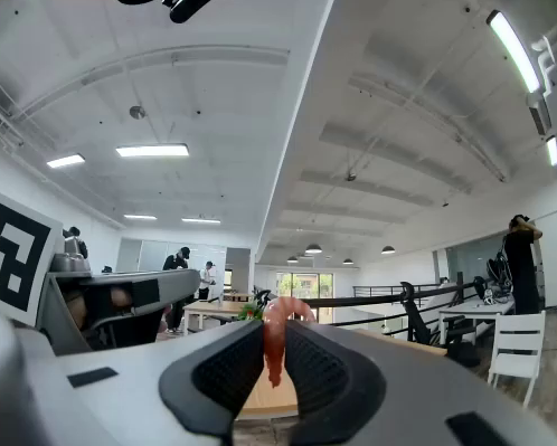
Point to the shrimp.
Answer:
[272,345]

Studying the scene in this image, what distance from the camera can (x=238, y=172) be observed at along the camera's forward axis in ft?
13.50

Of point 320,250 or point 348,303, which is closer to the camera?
point 348,303

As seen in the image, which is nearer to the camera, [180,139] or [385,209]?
[180,139]

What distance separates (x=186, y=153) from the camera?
2198mm

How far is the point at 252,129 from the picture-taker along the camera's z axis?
287.3 centimetres

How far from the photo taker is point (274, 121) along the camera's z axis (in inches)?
106.69

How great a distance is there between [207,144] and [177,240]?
4.05 m

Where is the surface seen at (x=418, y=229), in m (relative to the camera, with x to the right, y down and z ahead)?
(5.298, 0.156, 5.384)

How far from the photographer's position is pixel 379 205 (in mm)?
5364

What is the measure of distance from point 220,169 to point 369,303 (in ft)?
13.19

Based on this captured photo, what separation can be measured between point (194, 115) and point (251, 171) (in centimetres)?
184.3

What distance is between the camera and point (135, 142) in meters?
2.83

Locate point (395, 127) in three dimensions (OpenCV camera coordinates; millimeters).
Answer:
(2050, -1711, 2489)

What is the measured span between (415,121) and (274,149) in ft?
8.72

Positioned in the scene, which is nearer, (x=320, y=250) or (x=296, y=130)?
(x=296, y=130)

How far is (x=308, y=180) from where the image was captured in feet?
13.61

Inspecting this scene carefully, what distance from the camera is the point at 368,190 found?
4.44m
